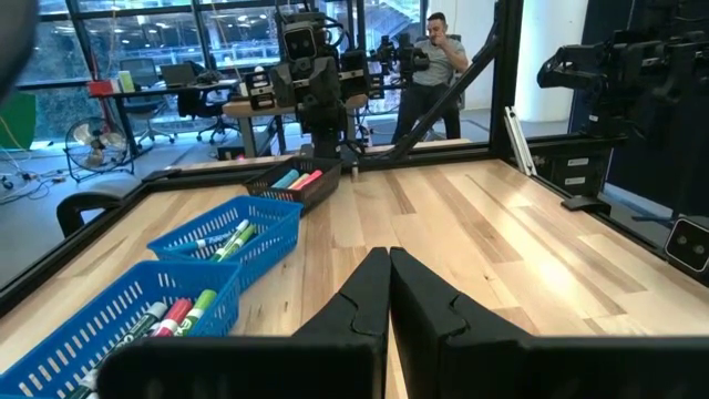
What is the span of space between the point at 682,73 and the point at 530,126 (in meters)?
3.183

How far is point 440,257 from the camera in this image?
430mm

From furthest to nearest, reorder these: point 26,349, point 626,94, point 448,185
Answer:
1. point 626,94
2. point 448,185
3. point 26,349

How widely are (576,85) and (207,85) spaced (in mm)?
3763

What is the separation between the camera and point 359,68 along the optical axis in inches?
21.45

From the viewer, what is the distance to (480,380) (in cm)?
4.7

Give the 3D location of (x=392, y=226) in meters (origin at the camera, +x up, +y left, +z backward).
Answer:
(-0.034, -0.051, -0.512)

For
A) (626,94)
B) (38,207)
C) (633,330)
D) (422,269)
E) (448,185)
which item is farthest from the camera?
(38,207)

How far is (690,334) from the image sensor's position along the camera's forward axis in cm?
29.6

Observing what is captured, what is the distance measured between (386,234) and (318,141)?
0.965ft

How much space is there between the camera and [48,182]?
3657 mm

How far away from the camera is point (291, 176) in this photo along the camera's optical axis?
2.093ft

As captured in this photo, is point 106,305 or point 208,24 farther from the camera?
point 208,24

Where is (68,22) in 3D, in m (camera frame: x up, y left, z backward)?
(1.992, 3.192, -3.930)

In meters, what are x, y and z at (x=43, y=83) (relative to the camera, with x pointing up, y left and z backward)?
(1.385, 3.639, -4.130)

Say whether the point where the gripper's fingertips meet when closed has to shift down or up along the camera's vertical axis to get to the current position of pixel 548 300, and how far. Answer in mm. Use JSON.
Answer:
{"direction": "down", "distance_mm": 76}

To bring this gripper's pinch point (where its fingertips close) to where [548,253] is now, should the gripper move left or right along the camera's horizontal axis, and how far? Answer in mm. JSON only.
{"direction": "right", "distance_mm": 216}

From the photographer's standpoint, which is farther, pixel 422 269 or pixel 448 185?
pixel 448 185

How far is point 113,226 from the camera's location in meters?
0.584

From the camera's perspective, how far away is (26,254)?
233.6 cm

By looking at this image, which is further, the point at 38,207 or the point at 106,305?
the point at 38,207

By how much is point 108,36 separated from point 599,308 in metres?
5.098

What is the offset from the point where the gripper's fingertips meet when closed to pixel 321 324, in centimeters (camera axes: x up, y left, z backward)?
(-0.2, 1.6, 4.8)

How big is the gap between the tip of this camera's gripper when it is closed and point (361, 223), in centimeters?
42.1

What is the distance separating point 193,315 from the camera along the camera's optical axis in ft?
1.023

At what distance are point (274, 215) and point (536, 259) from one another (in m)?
0.332

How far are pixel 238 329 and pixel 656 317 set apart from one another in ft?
1.251
